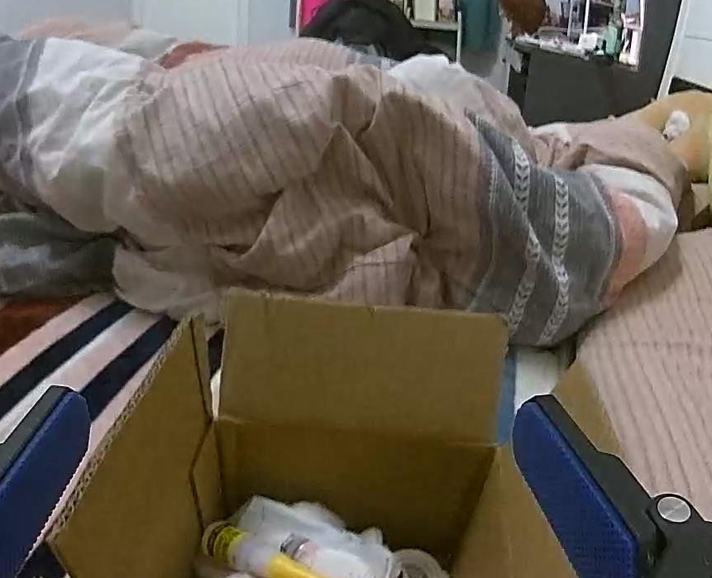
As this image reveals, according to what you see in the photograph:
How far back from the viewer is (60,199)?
46.4 centimetres

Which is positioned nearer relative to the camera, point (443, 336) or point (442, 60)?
point (443, 336)

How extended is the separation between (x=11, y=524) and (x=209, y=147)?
401 mm

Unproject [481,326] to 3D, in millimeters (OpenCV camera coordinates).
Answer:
(66, 20, 261)

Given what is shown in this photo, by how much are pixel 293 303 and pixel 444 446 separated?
109mm

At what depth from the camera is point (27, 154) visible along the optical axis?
46.3 cm

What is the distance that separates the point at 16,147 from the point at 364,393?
49.3cm

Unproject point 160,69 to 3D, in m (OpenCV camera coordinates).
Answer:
(-0.234, -0.268, 0.547)

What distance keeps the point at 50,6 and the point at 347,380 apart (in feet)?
10.42

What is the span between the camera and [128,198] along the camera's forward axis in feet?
1.45

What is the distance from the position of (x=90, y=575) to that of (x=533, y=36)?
248.3 centimetres

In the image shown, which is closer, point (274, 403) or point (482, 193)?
point (274, 403)

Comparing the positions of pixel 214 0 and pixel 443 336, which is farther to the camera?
pixel 214 0

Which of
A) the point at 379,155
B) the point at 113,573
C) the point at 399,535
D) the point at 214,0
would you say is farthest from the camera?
the point at 214,0

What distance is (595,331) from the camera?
1.522ft

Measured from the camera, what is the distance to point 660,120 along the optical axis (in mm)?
902

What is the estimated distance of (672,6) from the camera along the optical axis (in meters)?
1.06

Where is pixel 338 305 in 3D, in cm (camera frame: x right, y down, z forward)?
(-0.9, 0.8, 26.0)

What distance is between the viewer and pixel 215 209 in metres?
0.45

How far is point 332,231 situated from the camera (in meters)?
0.46

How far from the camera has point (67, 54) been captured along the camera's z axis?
50.1 cm

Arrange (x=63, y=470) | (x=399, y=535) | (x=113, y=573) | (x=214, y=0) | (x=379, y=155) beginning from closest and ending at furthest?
(x=63, y=470)
(x=113, y=573)
(x=399, y=535)
(x=379, y=155)
(x=214, y=0)

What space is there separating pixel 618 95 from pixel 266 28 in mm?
2348
